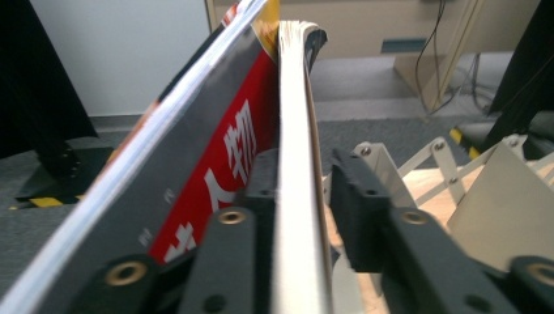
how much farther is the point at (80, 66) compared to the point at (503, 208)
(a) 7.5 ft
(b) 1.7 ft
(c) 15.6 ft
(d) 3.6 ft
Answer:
d
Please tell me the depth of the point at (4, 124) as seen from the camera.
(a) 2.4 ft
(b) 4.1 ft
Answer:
b
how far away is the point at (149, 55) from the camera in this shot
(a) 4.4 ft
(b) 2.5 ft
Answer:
a
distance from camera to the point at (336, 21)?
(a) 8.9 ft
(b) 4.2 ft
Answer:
b
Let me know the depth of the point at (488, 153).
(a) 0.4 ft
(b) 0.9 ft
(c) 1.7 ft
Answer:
b
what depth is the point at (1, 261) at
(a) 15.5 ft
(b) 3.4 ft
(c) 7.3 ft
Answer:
b
